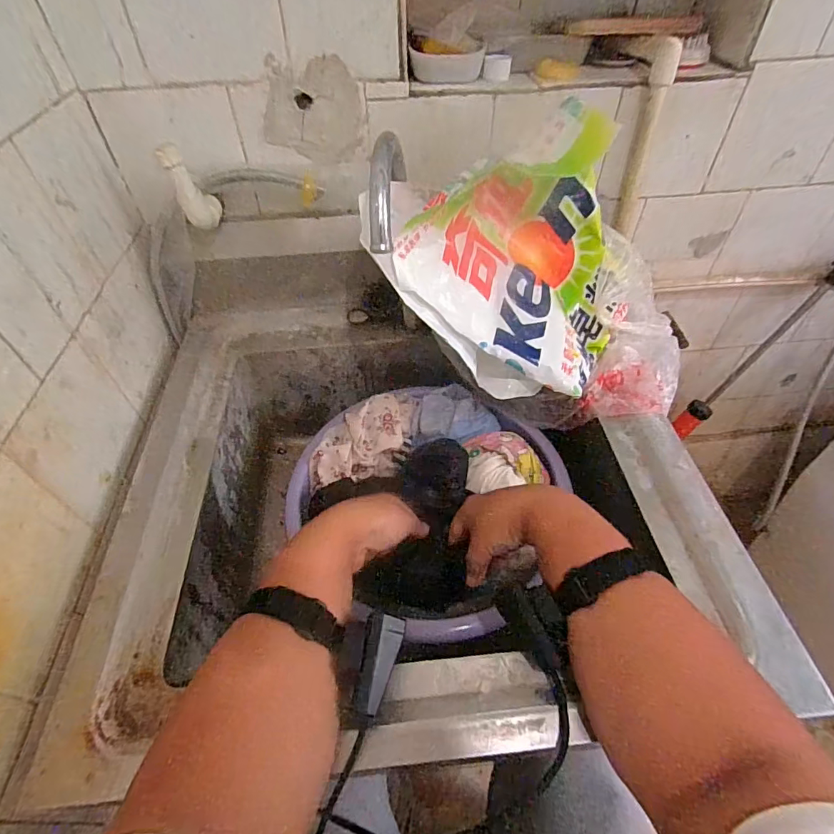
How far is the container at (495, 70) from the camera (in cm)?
56.4
